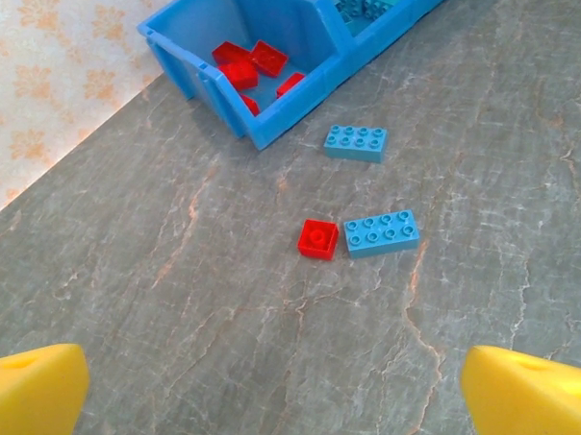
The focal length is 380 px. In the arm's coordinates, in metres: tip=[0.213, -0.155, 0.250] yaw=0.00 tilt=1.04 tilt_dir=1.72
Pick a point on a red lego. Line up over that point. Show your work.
Red lego: pixel (318, 235)
Spot straight below the gripper: (355, 431)
Offset right in the picture ≈ -0.014 m
Offset up in the picture ≈ 0.168 m
Picture right, in the arm's axes = (cos(yaw), sin(yaw)) = (cos(0.00), sin(0.00)) = (1.000, 0.000)
Picture up, in the arm's axes = (-sin(yaw), cos(yaw)) = (0.000, 1.000)
Move = offset right × picture right + offset up × picture up = -0.014 × (1.000, 0.000) + 0.168 × (0.000, 1.000) = (-0.014, 0.168) m
New position = tip + move = (0.213, -0.155) + (-0.014, 0.168) = (0.199, 0.013) m
Length of the move = √((-0.014)² + 0.168²) = 0.169 m
Already lined up (within 0.02 m)? 0.169 ≥ 0.02, so no
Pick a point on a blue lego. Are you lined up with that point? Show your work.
Blue lego: pixel (385, 233)
Spot straight below the gripper: (355, 431)
Offset right in the picture ≈ 0.048 m
Offset up in the picture ≈ 0.157 m
Picture right, in the arm's axes = (cos(yaw), sin(yaw)) = (cos(0.00), sin(0.00)) = (1.000, 0.000)
Picture up, in the arm's axes = (-sin(yaw), cos(yaw)) = (0.000, 1.000)
Move = offset right × picture right + offset up × picture up = 0.048 × (1.000, 0.000) + 0.157 × (0.000, 1.000) = (0.048, 0.157) m
New position = tip + move = (0.213, -0.155) + (0.048, 0.157) = (0.261, 0.002) m
Length of the move = √(0.048² + 0.157²) = 0.164 m
Lined up (within 0.02 m)? 0.164 ≥ 0.02, so no
